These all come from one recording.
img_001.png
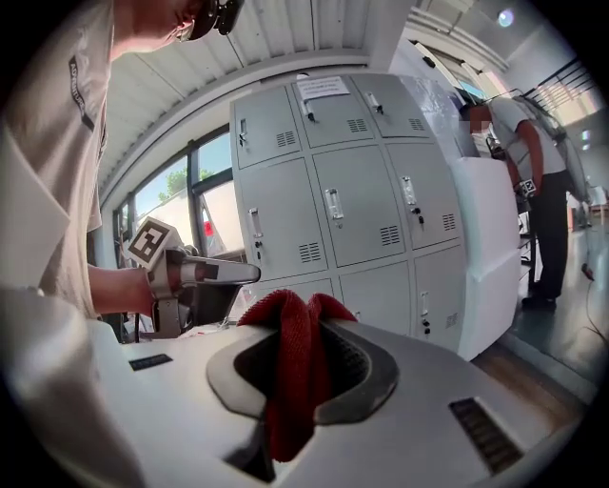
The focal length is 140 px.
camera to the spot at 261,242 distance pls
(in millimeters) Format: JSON {"estimate_mm": 515}
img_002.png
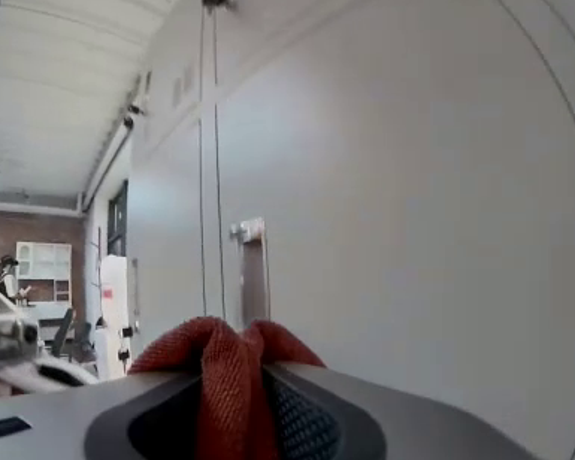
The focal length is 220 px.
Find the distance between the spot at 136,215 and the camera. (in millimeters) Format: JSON {"estimate_mm": 359}
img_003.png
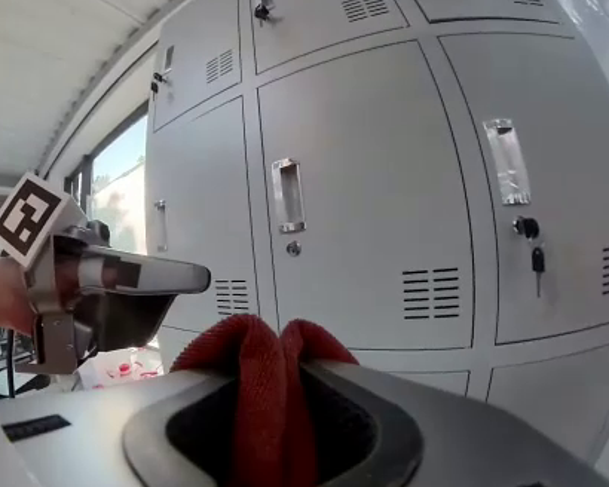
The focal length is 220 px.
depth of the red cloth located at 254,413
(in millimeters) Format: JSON {"estimate_mm": 71}
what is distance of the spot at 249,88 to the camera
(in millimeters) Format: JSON {"estimate_mm": 342}
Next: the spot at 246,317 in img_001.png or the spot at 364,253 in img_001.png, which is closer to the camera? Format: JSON {"estimate": "spot at 246,317 in img_001.png"}
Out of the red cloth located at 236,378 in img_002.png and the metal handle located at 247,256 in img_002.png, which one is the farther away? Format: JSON {"estimate": "metal handle"}
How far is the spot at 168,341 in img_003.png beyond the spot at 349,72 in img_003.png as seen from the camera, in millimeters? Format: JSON {"estimate_mm": 131}
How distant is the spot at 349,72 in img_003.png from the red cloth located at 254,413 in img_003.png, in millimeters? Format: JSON {"estimate_mm": 390}
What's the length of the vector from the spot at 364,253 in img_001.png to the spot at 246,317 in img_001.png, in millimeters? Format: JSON {"estimate_mm": 465}
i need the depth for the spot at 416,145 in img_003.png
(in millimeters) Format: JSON {"estimate_mm": 259}
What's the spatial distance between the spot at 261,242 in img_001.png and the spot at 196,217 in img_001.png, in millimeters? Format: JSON {"estimate_mm": 1321}
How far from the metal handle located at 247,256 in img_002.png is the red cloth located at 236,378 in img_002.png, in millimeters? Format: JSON {"estimate_mm": 119}
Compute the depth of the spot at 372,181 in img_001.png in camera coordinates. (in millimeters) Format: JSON {"estimate_mm": 468}
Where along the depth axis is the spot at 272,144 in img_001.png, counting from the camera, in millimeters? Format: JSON {"estimate_mm": 497}
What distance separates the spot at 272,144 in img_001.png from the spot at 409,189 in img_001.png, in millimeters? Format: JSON {"estimate_mm": 555}
